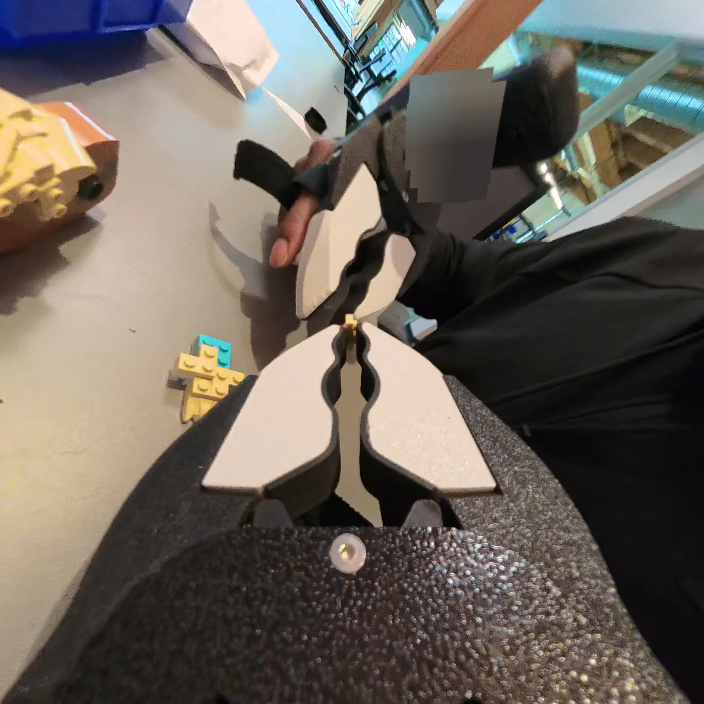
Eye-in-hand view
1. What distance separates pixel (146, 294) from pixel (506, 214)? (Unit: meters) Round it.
about 0.79 meters
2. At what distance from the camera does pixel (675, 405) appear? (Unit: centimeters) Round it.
about 20 centimeters
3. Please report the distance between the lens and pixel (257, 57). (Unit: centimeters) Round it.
about 33 centimeters
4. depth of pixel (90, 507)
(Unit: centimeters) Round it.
about 10 centimeters
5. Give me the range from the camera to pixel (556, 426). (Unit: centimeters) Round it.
about 22 centimeters
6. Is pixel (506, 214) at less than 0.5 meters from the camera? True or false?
false
